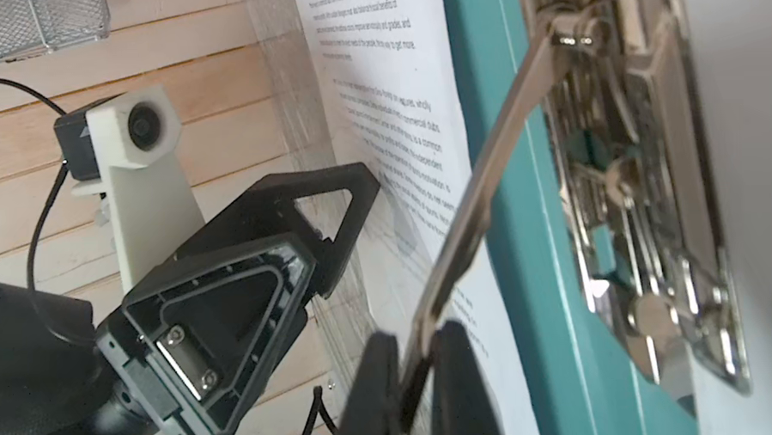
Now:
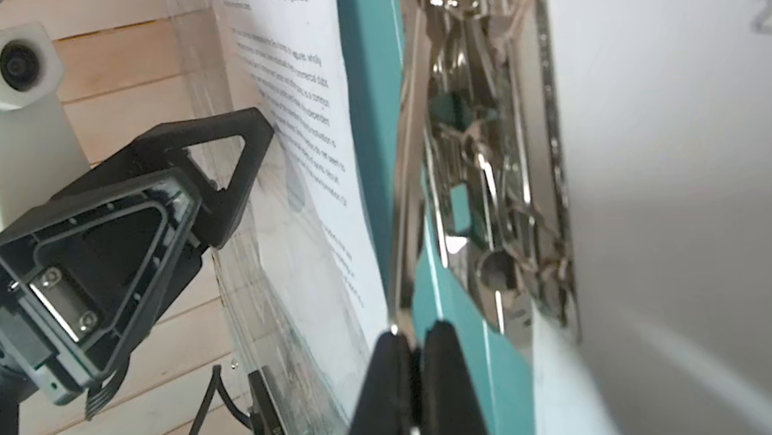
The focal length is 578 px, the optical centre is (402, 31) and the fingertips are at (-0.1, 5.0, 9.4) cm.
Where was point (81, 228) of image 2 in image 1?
[202, 289]
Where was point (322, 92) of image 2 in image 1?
[433, 137]
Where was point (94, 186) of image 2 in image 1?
[213, 246]
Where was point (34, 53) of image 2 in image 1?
[157, 114]
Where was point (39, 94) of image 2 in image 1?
[160, 152]
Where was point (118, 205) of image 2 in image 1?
[236, 267]
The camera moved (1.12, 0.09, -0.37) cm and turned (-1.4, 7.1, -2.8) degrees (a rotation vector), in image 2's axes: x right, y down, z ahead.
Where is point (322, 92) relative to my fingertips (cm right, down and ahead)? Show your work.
Same point in image 1: (433, 137)
Lens distortion: small
With the camera's turn undone = (433, 137) rotated by (1.4, -7.1, 2.8) degrees = (356, 122)
Disparity in x = 356 - 322 = 34 px
Pixels from centre = 356 - 402 = -46 px
Depth = (focal length * move right - pixels from centre * move ahead) / disparity = (578 * 1.12 - (-46) * (-0.37)) / 34 = (647.36 - 17.02) / 34 = 630.34 / 34 = 18.5 cm
Right of the camera ~ -2.6 cm
Down from the camera ~ 1.8 cm
From the fingertips = (right, down, depth) - fingertips = (-2.6, 1.8, 18.5) - (-0.1, 5.0, 9.4) = (-2.5, -3.2, 9.1) cm
Between the fingers? no
